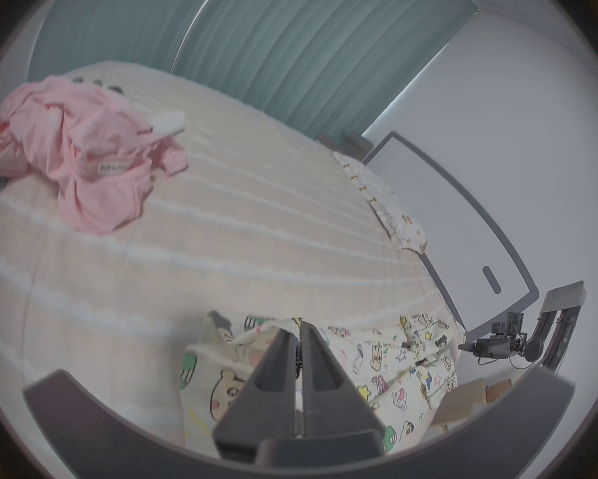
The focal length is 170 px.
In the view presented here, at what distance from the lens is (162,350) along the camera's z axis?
4.34 inches

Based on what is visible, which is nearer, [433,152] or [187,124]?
[187,124]

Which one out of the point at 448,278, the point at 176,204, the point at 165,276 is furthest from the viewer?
the point at 448,278

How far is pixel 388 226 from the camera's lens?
697 mm

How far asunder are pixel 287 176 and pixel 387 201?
545 millimetres

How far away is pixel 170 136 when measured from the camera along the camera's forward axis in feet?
0.673

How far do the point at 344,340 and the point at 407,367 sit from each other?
0.577 feet

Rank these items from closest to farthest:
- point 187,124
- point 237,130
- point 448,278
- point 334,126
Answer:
1. point 187,124
2. point 237,130
3. point 448,278
4. point 334,126

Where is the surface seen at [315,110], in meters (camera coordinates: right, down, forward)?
(0.137, -1.054, 1.192)

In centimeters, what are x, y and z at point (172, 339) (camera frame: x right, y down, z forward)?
(-11.5, 9.1, 12.1)

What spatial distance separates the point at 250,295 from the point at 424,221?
1100mm

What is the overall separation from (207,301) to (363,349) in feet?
0.687

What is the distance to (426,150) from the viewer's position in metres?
0.946

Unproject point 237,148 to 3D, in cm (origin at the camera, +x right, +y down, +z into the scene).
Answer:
(-16.2, -24.1, 40.5)

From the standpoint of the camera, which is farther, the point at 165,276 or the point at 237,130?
the point at 237,130

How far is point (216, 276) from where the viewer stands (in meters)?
0.185

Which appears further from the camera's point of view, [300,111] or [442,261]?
[300,111]

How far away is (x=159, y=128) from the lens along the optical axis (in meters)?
0.251

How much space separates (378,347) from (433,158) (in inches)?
49.28

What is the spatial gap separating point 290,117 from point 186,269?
4.732 feet

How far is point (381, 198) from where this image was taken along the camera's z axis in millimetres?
777

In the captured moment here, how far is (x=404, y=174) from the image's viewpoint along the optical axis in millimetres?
1052

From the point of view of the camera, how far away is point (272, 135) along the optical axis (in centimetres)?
64.8
